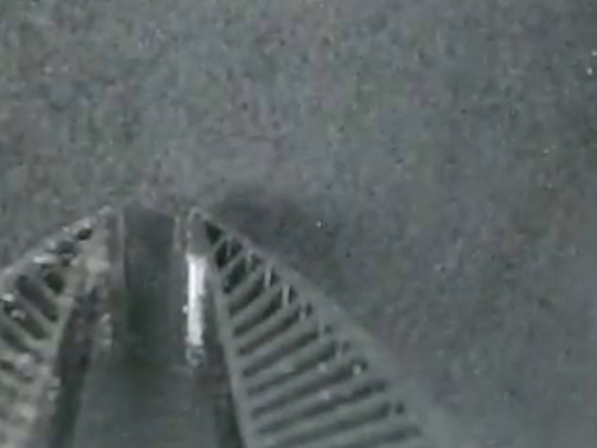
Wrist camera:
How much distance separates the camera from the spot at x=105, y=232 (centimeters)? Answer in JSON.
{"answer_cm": 11.9}
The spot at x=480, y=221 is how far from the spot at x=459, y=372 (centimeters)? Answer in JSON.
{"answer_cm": 2.6}
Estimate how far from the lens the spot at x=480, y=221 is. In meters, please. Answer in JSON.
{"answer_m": 0.152}
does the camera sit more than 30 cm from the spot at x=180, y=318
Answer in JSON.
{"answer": false}
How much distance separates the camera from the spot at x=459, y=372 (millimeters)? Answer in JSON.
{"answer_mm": 153}
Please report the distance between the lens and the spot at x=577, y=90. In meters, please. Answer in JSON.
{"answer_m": 0.156}
